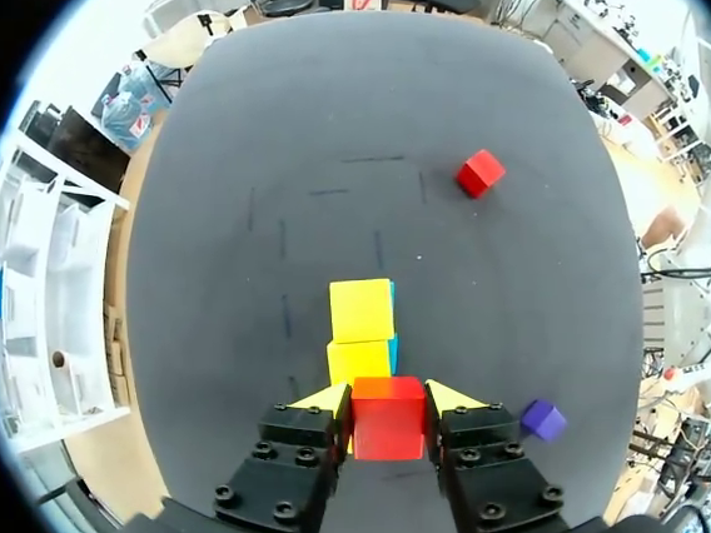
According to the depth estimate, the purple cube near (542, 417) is 8 in from the camera.
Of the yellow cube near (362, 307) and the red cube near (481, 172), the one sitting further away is the red cube.
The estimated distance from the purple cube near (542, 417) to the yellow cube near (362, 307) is 8 in.
